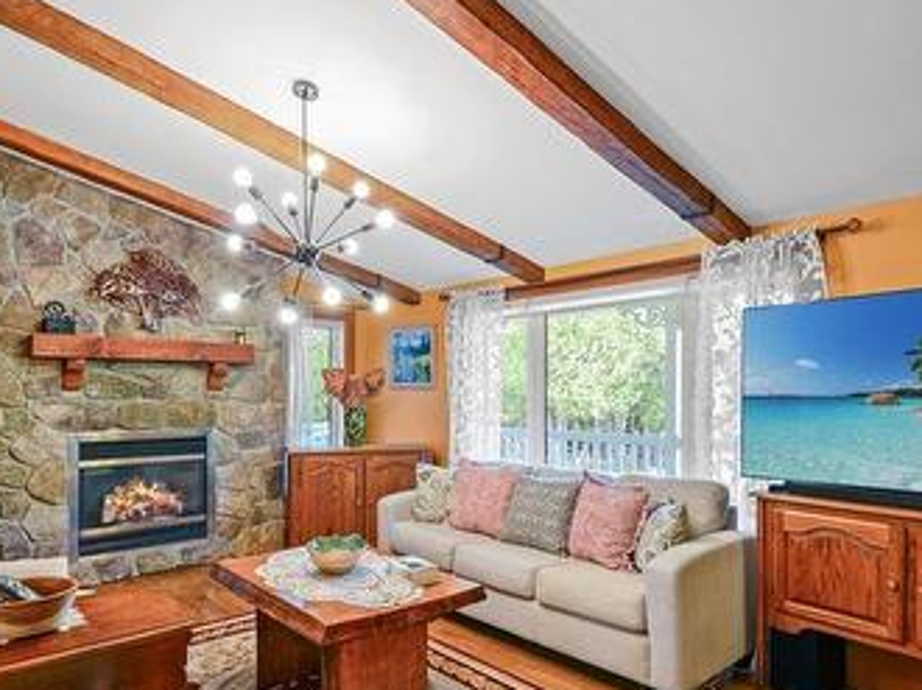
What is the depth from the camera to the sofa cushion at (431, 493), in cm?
408.6
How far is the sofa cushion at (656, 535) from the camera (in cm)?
288.9
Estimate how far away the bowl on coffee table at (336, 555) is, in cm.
265.2
